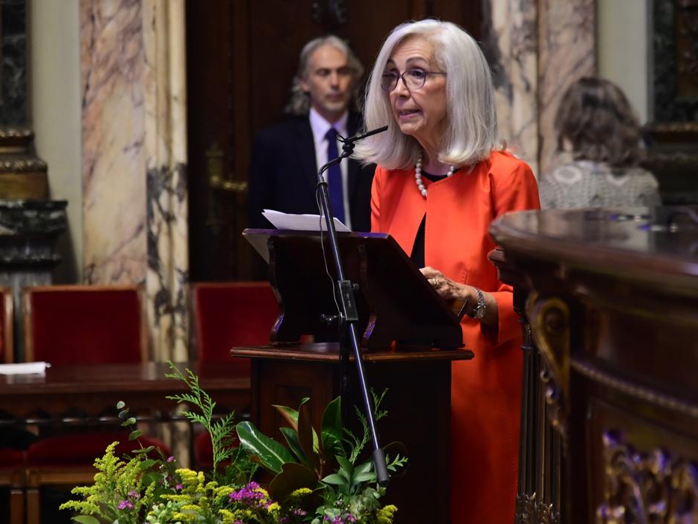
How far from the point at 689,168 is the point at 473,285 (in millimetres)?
5607

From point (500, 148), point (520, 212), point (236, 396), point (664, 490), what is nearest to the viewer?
point (664, 490)

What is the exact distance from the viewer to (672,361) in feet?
8.93

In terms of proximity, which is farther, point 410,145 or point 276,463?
point 410,145

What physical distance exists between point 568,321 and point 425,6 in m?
9.39

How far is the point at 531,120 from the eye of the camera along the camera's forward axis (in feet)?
38.9

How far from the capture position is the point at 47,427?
1111 cm

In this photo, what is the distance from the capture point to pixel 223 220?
1242 cm

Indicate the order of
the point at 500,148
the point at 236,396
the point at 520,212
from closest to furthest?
the point at 520,212
the point at 500,148
the point at 236,396

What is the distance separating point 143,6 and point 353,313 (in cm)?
690

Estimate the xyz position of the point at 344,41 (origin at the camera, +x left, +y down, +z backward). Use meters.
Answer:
(0.02, -1.21, -12.31)

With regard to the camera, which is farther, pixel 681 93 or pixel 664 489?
pixel 681 93

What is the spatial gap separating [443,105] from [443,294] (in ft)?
2.89

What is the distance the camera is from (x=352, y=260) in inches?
219

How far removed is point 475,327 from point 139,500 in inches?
69.4

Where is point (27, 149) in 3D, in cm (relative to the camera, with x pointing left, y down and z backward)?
(165, -58, -1155)

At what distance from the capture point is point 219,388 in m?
8.17

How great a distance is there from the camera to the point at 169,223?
11.7 meters

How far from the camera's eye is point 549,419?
13.6 feet

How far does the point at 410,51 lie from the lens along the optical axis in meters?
6.61

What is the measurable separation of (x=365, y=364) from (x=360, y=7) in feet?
23.6

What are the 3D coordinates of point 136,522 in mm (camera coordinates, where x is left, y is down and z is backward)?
(447, 550, -4732)

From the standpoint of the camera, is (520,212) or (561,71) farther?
(561,71)
